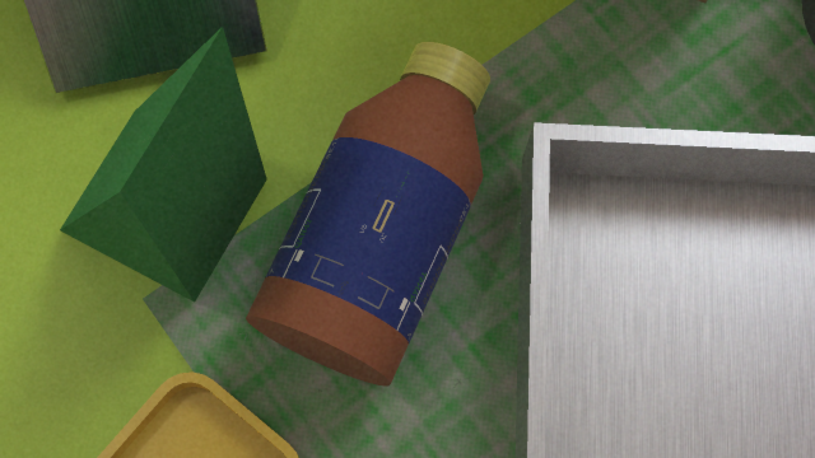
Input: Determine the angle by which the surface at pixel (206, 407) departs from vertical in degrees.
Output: ~90°
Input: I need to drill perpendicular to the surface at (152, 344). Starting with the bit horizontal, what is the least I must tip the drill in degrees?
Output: ~90°
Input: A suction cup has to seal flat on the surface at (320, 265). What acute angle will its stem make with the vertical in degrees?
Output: ~18°
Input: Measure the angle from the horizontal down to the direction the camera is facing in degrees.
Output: ~74°
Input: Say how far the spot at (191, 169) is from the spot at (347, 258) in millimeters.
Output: ~61 mm
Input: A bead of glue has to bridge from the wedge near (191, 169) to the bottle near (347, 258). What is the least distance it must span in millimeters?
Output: ~21 mm
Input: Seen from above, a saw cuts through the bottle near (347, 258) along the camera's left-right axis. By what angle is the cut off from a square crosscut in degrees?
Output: ~20°
